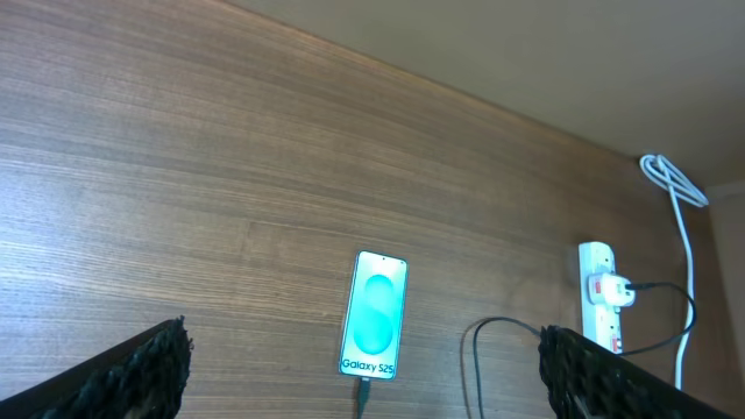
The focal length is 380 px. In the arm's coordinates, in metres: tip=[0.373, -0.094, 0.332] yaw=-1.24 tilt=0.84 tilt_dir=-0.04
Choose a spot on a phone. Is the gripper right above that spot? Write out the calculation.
Phone: pixel (370, 341)
Spot straight below the gripper: (246, 333)
Error right in the image ≈ 0.142 m
Error up in the image ≈ -0.008 m
Image right, in the arm's axes = (cos(yaw), sin(yaw)) = (cos(-1.24), sin(-1.24)) = (0.325, -0.946)
Image up, in the arm's axes = (-sin(yaw), cos(yaw)) = (0.946, 0.325)
Move = error right × image right + error up × image up = 0.142 × (0.325, -0.946) + (-0.008) × (0.946, 0.325) = (0.039, -0.137) m
Goal = tip + move = (0.373, -0.094) + (0.039, -0.137) = (0.412, -0.231) m
Length of the move = √(0.039² + (-0.137)²) = 0.142 m
Lined up (within 0.02 m)? 0.142 ≥ 0.02, so no
